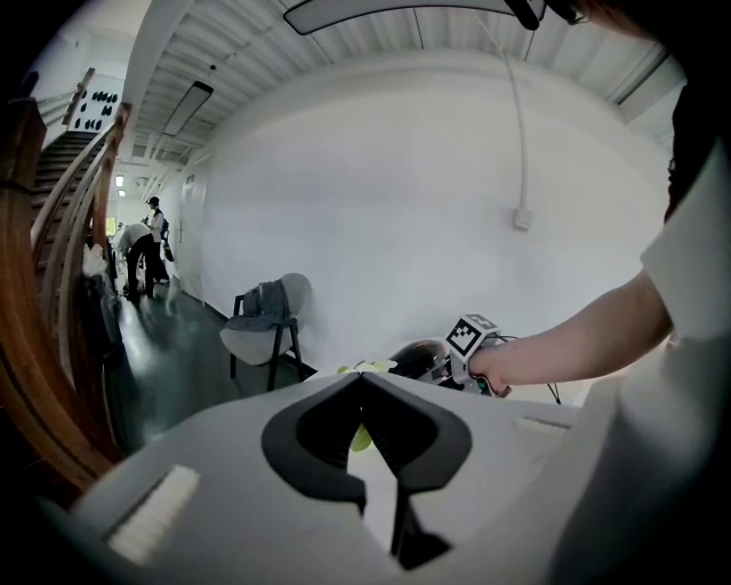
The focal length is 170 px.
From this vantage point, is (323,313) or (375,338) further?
(323,313)

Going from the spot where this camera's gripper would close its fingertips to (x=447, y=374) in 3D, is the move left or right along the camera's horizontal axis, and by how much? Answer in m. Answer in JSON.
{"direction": "right", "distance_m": 0.156}

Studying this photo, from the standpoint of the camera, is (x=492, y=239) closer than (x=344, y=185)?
Yes

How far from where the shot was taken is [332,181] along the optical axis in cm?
94.1

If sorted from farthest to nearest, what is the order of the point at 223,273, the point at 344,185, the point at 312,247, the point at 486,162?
the point at 223,273, the point at 312,247, the point at 344,185, the point at 486,162

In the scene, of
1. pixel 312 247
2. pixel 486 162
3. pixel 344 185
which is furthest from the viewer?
pixel 312 247

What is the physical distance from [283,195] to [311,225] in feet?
1.20

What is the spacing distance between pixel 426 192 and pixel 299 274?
92.3 cm

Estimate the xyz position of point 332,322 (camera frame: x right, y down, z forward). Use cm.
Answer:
(-20.0, 21.3, 109.9)

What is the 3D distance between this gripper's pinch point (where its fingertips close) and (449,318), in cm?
84.9

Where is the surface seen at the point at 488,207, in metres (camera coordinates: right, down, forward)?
(0.601, -0.401, 0.679)

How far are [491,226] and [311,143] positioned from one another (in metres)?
1.24

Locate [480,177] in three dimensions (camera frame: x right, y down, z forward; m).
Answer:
(0.573, -0.555, 0.664)

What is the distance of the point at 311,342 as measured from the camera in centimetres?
120.3

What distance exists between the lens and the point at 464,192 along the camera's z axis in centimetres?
70.8

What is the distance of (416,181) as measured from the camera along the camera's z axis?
2.558 ft

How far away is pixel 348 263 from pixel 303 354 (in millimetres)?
814

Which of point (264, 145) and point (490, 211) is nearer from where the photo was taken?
point (490, 211)

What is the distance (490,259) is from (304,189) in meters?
1.18

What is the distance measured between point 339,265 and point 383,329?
0.46m

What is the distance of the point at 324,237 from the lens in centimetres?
102.0

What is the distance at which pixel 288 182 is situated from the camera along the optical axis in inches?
41.80

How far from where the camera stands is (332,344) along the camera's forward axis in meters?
1.13

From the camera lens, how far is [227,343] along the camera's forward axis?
81.1 centimetres

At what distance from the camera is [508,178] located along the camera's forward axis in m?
0.61

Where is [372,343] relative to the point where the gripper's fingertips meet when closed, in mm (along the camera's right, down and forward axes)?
(48, 270, 907)

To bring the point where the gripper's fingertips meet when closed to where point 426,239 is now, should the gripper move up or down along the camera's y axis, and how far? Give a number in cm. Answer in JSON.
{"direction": "up", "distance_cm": 30.8}
